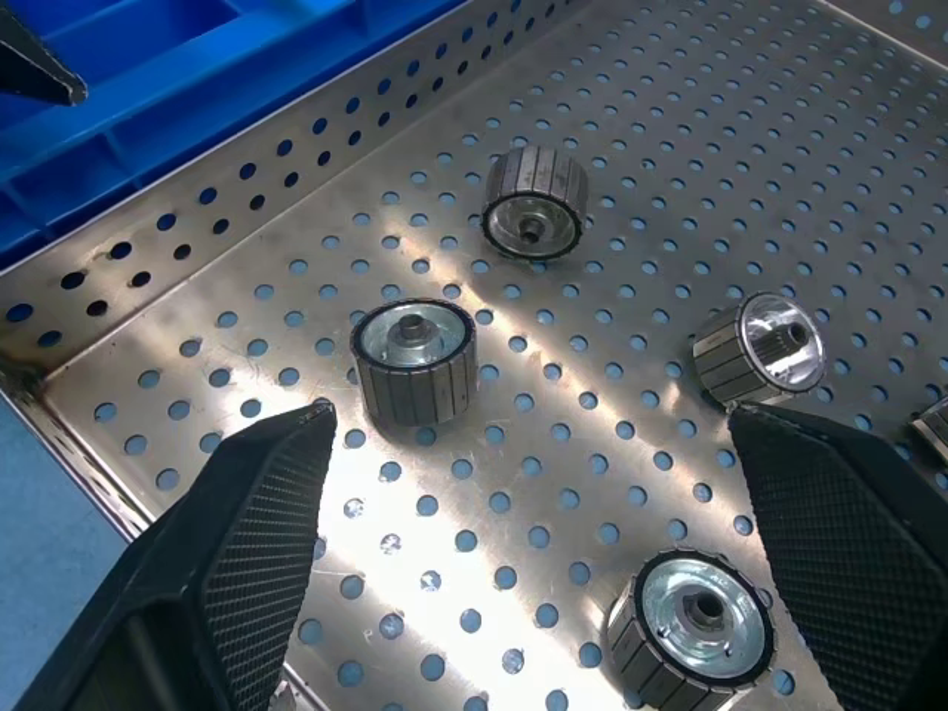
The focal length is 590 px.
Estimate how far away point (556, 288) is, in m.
0.235
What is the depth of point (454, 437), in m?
0.200
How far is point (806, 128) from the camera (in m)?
0.305
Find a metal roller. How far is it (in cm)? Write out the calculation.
Location: (416, 344)
Opposite edges: (411, 299), (417, 425)
Size in the image = √((417 − 411)² + (425 − 299)²) = 126 px
Real size ≈ 4.2 cm
Distance from the camera = focal length × real size / size in the image = 590 × 4.2 / 126 = 19.7 cm
